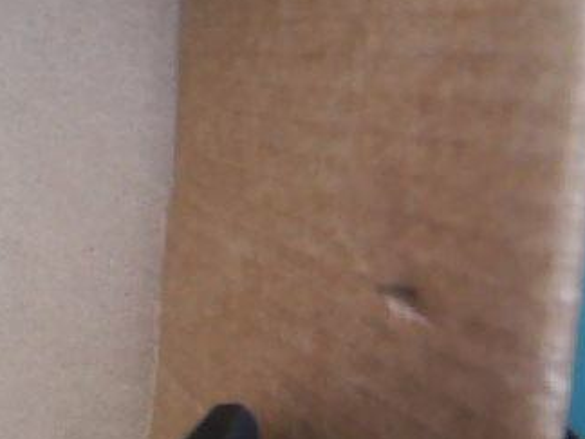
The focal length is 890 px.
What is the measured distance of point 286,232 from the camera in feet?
0.429

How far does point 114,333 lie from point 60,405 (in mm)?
18

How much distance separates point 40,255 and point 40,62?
0.037 metres

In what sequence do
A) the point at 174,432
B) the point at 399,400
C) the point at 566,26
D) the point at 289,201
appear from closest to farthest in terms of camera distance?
1. the point at 566,26
2. the point at 399,400
3. the point at 289,201
4. the point at 174,432

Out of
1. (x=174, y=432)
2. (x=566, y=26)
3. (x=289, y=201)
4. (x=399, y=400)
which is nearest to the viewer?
(x=566, y=26)

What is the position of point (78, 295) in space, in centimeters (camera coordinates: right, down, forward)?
(-4.2, 1.5, 18.2)

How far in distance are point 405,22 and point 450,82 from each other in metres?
0.012

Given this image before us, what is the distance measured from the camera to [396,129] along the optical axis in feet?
0.348

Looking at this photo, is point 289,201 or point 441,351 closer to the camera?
point 441,351

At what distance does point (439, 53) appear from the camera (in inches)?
3.91

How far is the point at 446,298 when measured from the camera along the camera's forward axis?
9.7cm

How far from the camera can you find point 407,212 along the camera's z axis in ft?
0.341

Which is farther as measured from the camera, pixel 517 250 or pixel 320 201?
pixel 320 201

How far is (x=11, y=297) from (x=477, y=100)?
11.8 cm

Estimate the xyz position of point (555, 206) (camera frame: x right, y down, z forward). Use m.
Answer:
(0.025, -0.001, 0.084)

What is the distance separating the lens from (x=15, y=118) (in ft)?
0.585

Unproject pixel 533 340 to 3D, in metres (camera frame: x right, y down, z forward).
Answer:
(0.024, 0.012, 0.086)

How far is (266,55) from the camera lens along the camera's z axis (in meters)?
0.137

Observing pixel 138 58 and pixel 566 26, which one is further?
pixel 138 58

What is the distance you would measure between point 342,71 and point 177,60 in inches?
2.57

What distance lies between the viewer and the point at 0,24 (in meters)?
0.177

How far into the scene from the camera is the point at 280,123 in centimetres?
13.3
